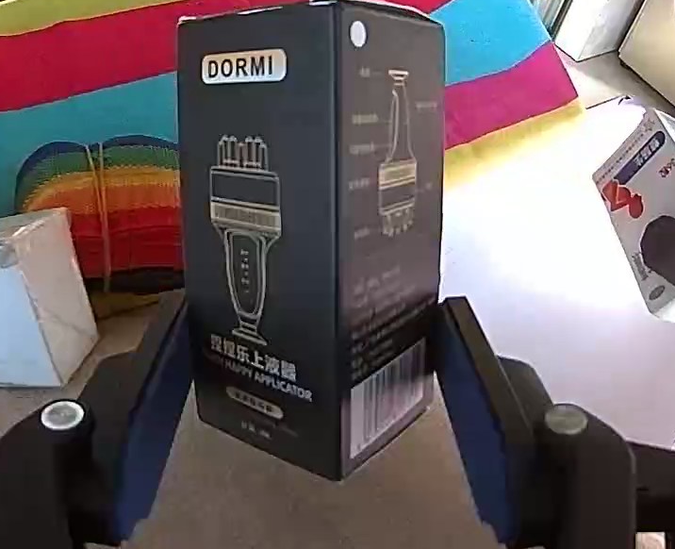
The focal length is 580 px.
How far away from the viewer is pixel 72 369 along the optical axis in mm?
157

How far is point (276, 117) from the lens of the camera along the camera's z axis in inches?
3.61

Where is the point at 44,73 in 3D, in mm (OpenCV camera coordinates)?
(-146, -95, 251)

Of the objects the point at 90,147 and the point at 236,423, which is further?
the point at 90,147

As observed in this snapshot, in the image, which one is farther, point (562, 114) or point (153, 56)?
point (562, 114)

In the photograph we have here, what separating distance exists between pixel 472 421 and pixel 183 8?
30.0 centimetres

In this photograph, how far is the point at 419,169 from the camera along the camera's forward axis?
0.10 meters

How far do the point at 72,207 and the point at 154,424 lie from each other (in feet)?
0.37

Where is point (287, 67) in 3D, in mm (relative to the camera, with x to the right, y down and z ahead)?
(-8, -33, 88)

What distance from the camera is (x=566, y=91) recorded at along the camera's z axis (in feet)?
1.13

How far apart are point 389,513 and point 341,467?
74 millimetres

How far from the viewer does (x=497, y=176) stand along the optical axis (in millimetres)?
314

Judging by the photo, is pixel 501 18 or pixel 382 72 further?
pixel 501 18

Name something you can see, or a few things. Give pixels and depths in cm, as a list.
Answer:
- rainbow knitted pouch (112,190): 18.3 cm
- tall black DORMI box (309,238): 9.4 cm

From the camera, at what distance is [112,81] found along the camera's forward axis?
0.26 metres

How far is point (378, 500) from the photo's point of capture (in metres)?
0.17

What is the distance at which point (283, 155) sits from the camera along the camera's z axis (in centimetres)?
9.3

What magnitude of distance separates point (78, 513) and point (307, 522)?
10.3 centimetres
